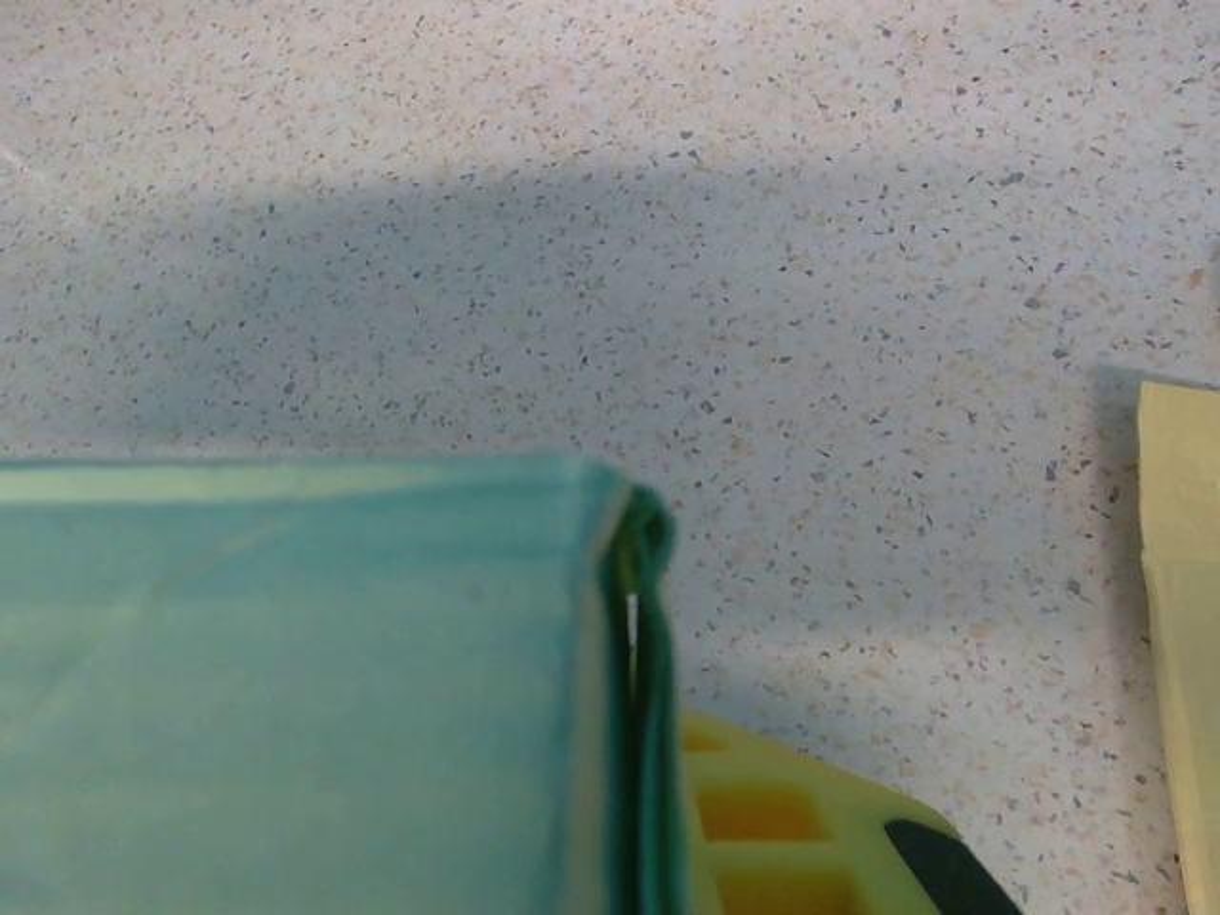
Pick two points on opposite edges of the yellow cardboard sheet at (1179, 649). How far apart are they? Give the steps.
Real span ≈ 10.7 cm
Edge pixels: (1179, 387), (1179, 839)
Span in pixels = 839 − 387 = 452 px
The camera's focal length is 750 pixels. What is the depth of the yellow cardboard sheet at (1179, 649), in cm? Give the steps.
Distance = focal length × real span ÷ span in pixels = 750 × 10.7 ÷ 452 = 17.8 cm
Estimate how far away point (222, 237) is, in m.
0.30
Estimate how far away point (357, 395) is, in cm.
26.5
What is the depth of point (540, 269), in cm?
26.4
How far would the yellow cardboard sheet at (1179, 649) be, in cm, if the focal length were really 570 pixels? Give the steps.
Distance = focal length × real span ÷ span in pixels = 570 × 10.7 ÷ 452 = 13.5 cm
